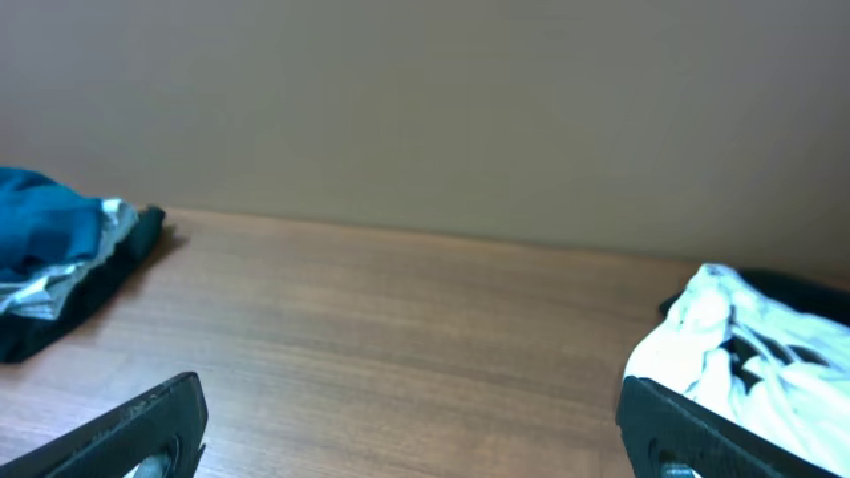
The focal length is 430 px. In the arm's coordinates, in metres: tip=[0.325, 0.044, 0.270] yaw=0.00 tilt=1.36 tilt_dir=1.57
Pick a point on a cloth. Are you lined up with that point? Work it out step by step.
Cloth: at (751, 356)
Where the gripper would land, going straight down: below the picture
Offset right in the picture ≈ 0.302 m
Offset up in the picture ≈ 0.198 m
Picture right, in the arm's axes = (cos(yaw), sin(yaw)) = (cos(0.00), sin(0.00)) = (1.000, 0.000)
Picture up, in the arm's axes = (-sin(yaw), cos(yaw)) = (0.000, 1.000)
Move = offset right · picture right + offset up · picture up = 0.302 · (1.000, 0.000) + 0.198 · (0.000, 1.000) = (0.302, 0.198) m
Target = tip + move = (0.325, 0.044) + (0.302, 0.198) = (0.627, 0.242) m
Length of the move = √(0.302² + 0.198²) = 0.361 m
Lined up (within 0.02 m)? 0.361 ≥ 0.02, so no
